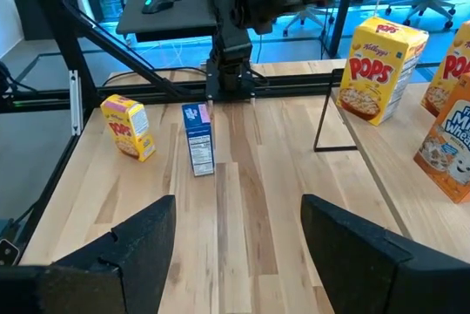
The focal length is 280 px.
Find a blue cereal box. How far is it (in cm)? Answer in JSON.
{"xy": [195, 110], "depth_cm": 49.9}
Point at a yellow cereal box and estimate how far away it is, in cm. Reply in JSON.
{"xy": [388, 44], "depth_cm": 33.4}
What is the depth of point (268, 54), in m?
2.732
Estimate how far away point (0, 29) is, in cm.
300.7
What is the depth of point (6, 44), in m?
3.103
